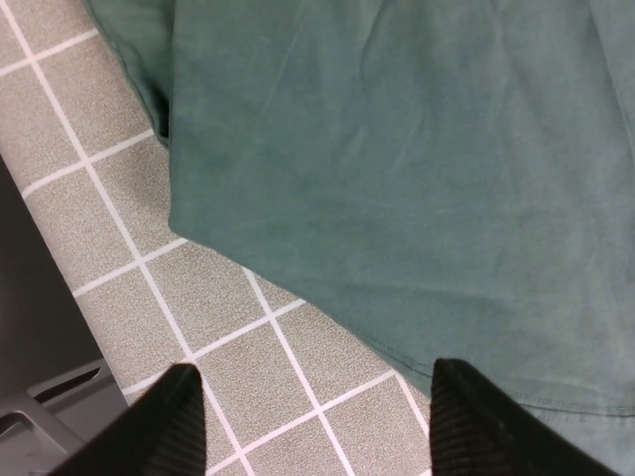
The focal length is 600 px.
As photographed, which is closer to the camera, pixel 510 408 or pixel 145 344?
pixel 510 408

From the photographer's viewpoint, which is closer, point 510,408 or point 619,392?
point 510,408

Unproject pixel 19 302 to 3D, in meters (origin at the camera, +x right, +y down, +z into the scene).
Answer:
(-0.265, 0.057, 0.528)

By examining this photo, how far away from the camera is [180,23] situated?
0.267 metres

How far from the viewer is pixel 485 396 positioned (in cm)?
9.8

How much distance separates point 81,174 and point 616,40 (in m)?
0.255

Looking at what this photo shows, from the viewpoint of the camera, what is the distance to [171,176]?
0.257 meters

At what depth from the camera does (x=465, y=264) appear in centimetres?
28.1

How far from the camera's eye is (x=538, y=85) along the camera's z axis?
0.925ft

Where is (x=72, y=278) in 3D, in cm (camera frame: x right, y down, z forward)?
(-11.3, 1.9, 27.4)

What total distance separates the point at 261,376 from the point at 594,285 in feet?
0.533

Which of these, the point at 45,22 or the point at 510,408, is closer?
the point at 510,408

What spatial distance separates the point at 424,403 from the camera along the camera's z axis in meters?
0.287

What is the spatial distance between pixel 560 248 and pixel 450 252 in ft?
0.171

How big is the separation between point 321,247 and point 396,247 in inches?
1.37

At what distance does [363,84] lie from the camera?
0.276 metres

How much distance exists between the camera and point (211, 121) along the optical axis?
0.864 feet

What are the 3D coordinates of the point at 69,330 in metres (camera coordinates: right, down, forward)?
(-0.241, 0.089, 0.575)

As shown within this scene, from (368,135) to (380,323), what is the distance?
3.40 inches

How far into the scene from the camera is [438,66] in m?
0.279

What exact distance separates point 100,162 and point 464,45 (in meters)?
0.175
